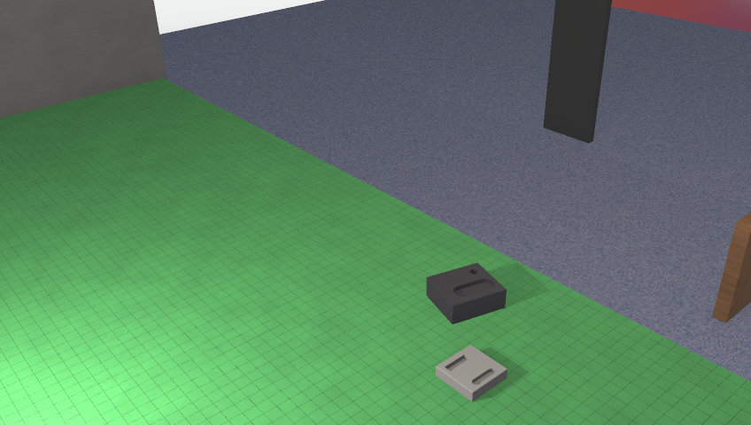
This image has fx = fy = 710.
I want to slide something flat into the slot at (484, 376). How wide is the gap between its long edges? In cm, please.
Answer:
roughly 1 centimeter
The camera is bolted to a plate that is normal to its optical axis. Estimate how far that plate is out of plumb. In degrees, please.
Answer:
roughly 29°
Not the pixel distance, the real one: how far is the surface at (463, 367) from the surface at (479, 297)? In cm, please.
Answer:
roughly 14 centimeters
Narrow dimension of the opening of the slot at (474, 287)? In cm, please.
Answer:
roughly 3 centimeters
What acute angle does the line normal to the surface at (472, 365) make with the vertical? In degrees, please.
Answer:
roughly 1°
